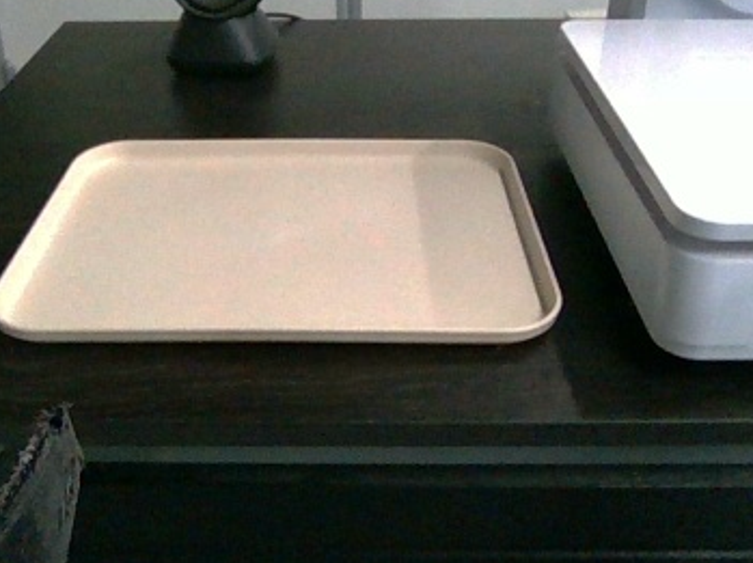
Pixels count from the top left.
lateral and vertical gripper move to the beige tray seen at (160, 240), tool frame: left: 12.0 centimeters, then down: 20.4 centimeters
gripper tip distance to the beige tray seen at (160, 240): 44.5 centimeters
